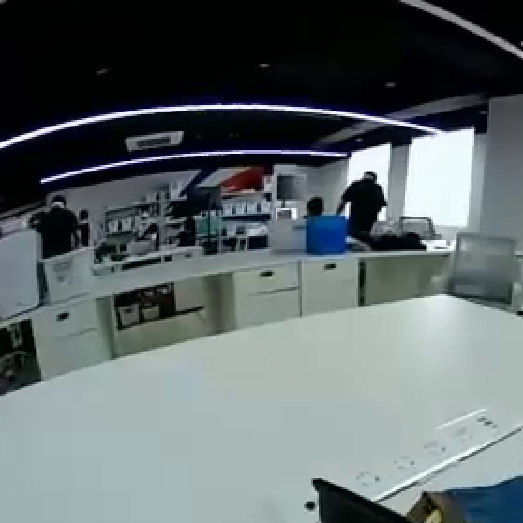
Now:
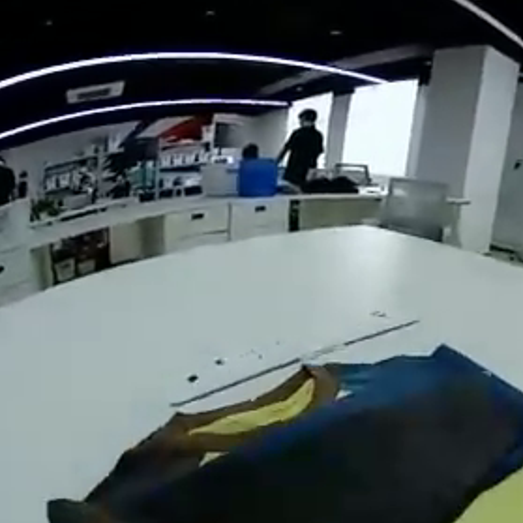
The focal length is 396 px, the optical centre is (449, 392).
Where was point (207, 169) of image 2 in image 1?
[273, 224]
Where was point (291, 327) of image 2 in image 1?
[400, 438]
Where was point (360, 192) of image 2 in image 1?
[428, 248]
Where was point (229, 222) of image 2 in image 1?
[299, 280]
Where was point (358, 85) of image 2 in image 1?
[416, 135]
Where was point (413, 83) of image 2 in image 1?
[469, 132]
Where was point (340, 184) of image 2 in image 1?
[408, 241]
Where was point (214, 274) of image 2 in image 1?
[303, 360]
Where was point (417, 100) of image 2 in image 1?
[474, 149]
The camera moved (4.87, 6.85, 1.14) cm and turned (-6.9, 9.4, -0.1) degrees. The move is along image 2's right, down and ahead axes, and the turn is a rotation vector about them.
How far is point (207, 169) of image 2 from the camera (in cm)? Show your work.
Same point in image 1: (273, 224)
Lens distortion: too large to triangulate
Depth: about 204.7 cm
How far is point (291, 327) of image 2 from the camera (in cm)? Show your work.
Same point in image 1: (400, 438)
Lens distortion: too large to triangulate
Depth: about 39.3 cm
